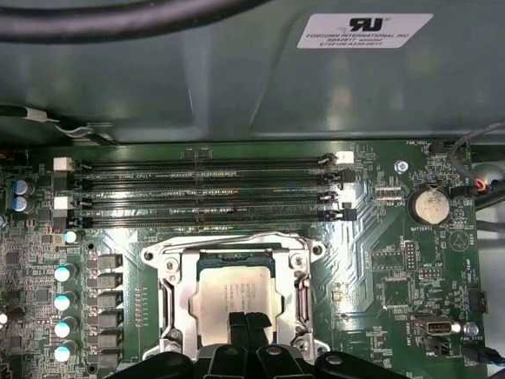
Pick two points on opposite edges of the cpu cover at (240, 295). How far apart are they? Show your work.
Physical span ~ 8.2 cm
Edge pixels: (158, 297), (310, 295)
Span in the image = sqrt((310 - 158)**2 + (297 - 295)**2) = 152 px
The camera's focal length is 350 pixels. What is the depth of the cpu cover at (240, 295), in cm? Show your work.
Distance from the camera = focal length * physical span / span in the image = 350 * 8.2 / 152 = 18.9 cm
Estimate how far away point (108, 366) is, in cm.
18.0
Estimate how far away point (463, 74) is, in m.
0.120
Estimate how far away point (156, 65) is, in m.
0.112
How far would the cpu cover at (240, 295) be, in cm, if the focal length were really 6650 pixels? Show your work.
Distance from the camera = focal length * physical span / span in the image = 6650 * 8.2 / 152 = 358.7 cm
